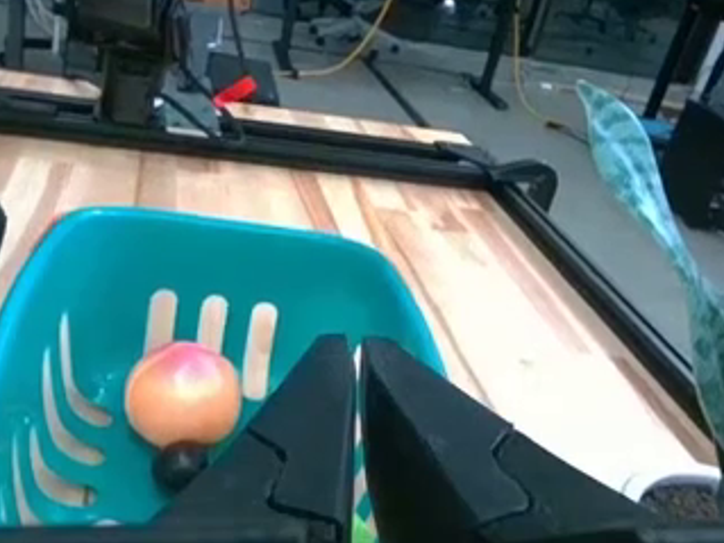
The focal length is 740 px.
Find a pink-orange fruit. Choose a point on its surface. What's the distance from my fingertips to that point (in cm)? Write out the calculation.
Where the fingertips would meet: at (367, 369), depth ~ 10.9 cm
Pink-orange fruit: at (184, 391), depth ~ 38.7 cm
Forward = object depth - fingertip depth = 38.7 - 10.9 = 27.8 cm
Right of the fingertips ~ -6.8 cm
Down from the fingertips ~ 5.9 cm
Total distance = sqrt(forward**2 + right**2 + down**2) = sqrt(27.8**2 + (-6.8)**2 + 5.9**2) = 29.2 cm
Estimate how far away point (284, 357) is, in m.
0.47
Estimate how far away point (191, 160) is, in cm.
82.0
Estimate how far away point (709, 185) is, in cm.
297.8
